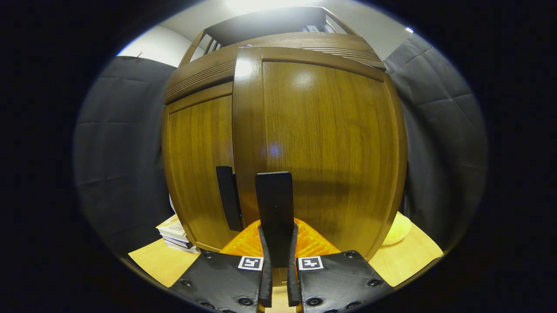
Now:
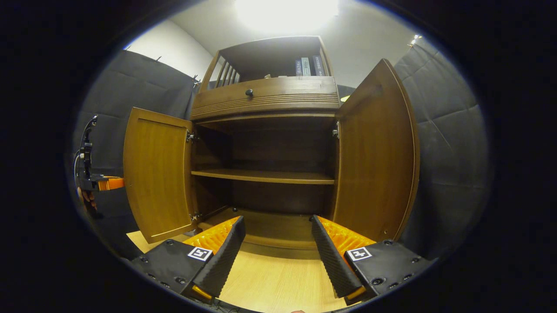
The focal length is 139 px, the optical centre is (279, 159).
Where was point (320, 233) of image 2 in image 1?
on the gripper
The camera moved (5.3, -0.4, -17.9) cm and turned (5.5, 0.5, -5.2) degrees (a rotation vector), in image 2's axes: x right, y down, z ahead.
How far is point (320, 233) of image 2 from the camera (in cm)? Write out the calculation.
In image 1: it moves with the camera, so can't triangulate
Estimated depth: about 10.8 cm
